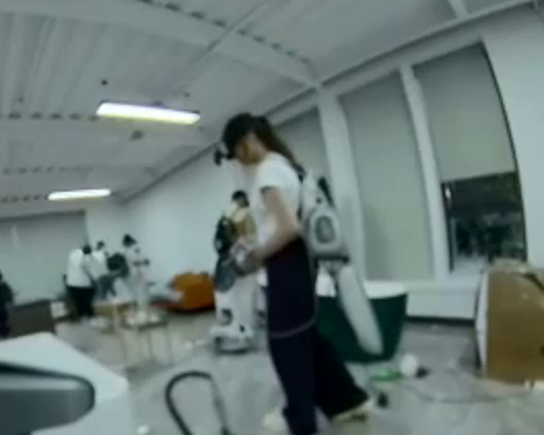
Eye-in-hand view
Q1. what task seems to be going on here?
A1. Someone wearing a backpack and head-mounted gear is standing in a cluttered room holding something in front of them, but the exact task isn't clear.

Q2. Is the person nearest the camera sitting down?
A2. No, they're standing.

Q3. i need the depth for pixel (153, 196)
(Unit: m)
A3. 6.05 m.

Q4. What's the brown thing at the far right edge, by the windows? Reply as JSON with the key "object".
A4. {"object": "cardboard box"}

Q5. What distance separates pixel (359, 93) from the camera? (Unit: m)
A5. 3.72 m.

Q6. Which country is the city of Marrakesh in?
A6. Morocco

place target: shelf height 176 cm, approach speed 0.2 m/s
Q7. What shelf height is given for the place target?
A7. 176 cm

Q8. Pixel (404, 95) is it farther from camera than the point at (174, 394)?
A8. Yes.

